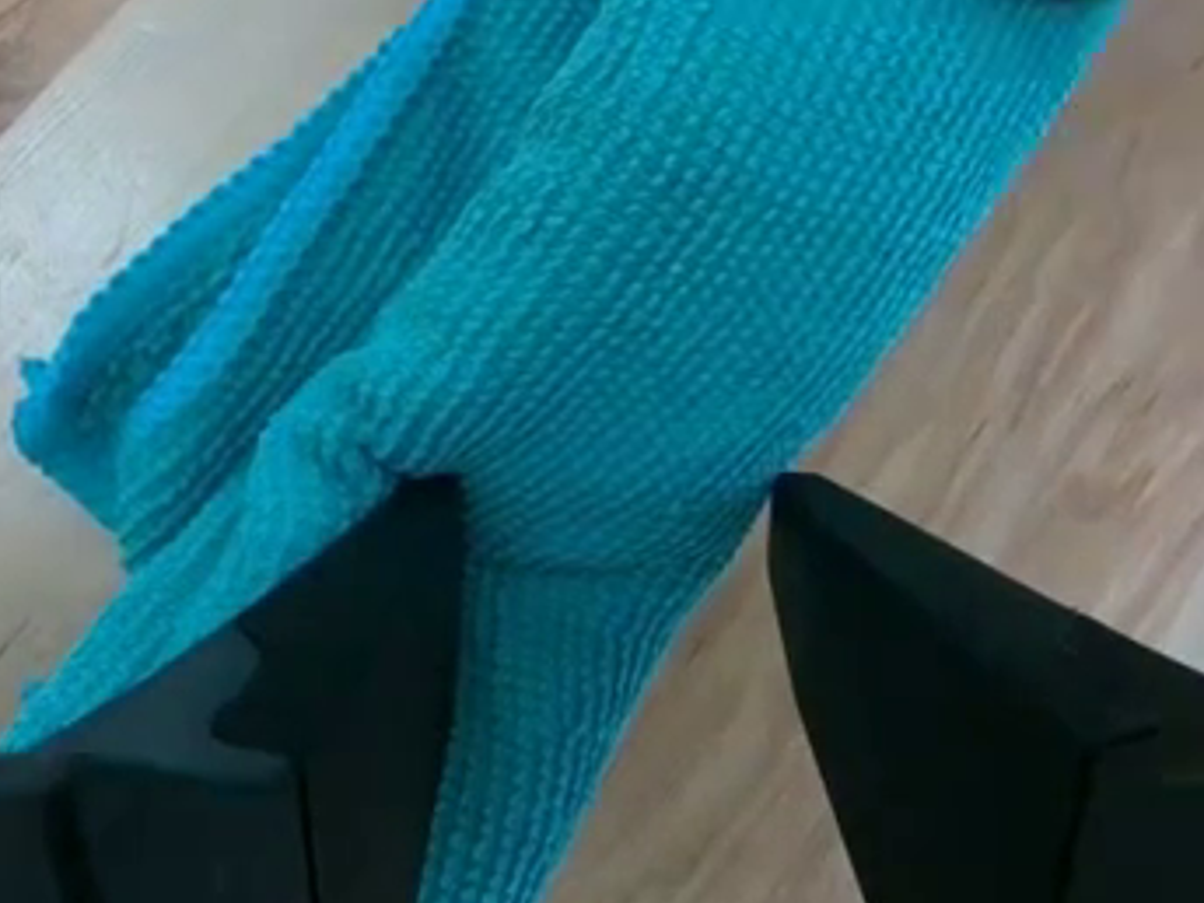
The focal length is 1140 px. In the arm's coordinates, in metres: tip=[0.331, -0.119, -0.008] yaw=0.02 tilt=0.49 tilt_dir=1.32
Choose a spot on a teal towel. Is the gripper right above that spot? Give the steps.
Teal towel: pixel (701, 215)
Going straight down, the gripper lands at: (604, 524)
Gap right in the picture ≈ 0.003 m
Gap up in the picture ≈ 0.025 m
Picture right, in the arm's axes = (cos(yaw), sin(yaw)) = (cos(0.02), sin(0.02)) = (1.000, 0.020)
Picture up, in the arm's axes = (-sin(yaw), cos(yaw)) = (-0.020, 1.000)
Move = gap right · picture right + gap up · picture up = 0.003 · (1.000, 0.020) + 0.025 · (-0.020, 1.000) = (0.003, 0.025) m
Goal = tip + move = (0.331, -0.119) + (0.003, 0.025) = (0.334, -0.094) m
Length of the move = √(0.003² + 0.025²) = 0.025 m
Lined up (within 0.02 m)? 0.025 ≥ 0.02, so no
